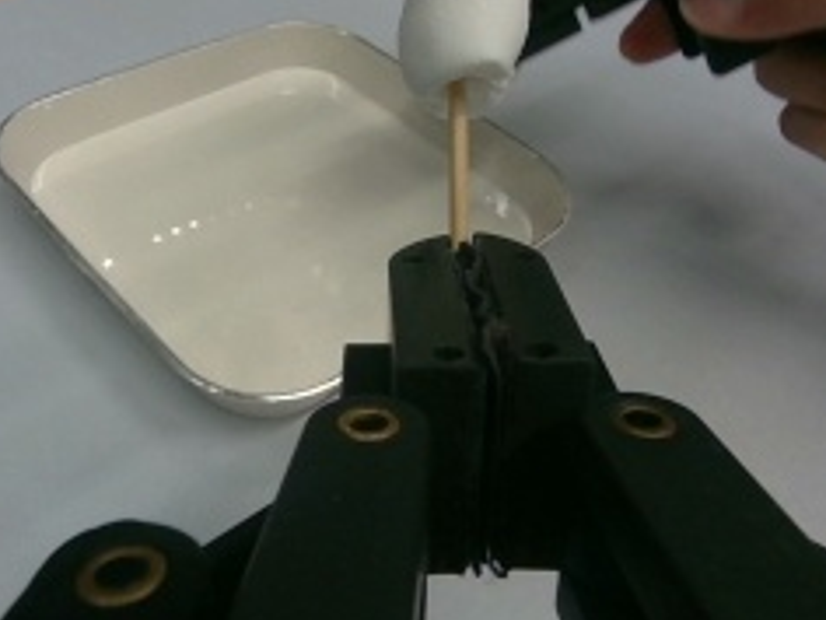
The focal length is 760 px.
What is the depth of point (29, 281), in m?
0.228
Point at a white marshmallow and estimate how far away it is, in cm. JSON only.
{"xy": [463, 22], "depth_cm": 14.2}
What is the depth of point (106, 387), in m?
0.207
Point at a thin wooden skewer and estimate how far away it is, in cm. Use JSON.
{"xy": [453, 96], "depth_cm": 15.3}
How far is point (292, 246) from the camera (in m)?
0.250
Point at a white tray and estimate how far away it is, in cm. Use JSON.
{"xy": [225, 173], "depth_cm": 27.1}
